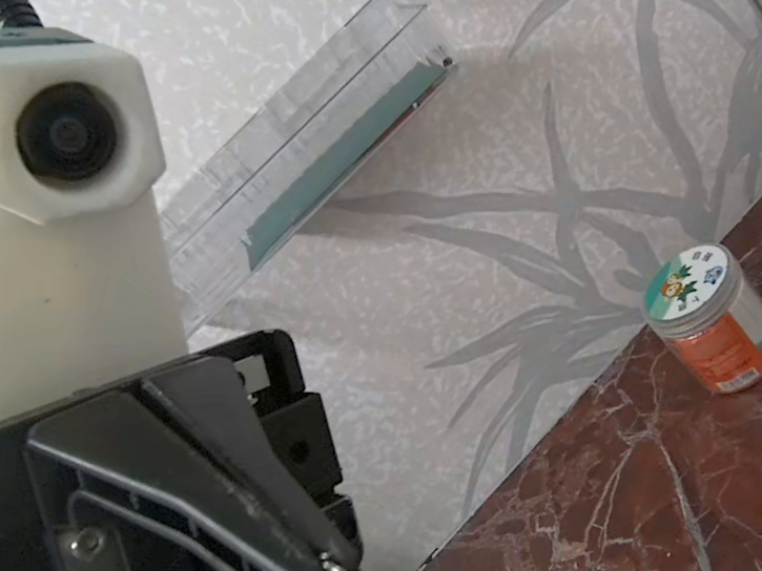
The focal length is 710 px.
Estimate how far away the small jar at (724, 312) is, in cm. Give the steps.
Actual size ~ 7.7 cm
Edge pixels: (671, 349), (755, 292)
Apparent size = sqrt((755 - 671)**2 + (349 - 292)**2) = 102 px
Depth = focal length * actual size / apparent size = 710 * 7.7 / 102 = 53.6 cm
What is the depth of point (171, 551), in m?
0.152
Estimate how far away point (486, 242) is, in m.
0.747
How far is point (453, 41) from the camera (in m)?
0.689
